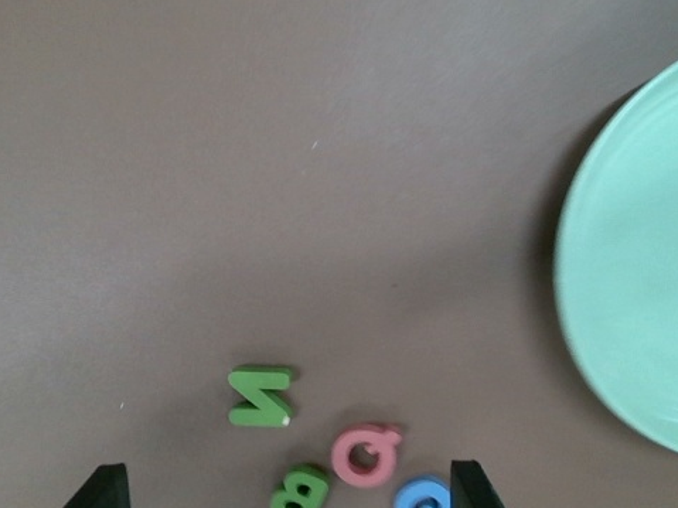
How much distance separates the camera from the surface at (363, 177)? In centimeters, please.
27.2 centimetres
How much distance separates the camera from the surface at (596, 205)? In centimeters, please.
26.3 centimetres
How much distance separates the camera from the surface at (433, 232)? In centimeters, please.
27.4 centimetres
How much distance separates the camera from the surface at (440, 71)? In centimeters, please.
26.6 centimetres
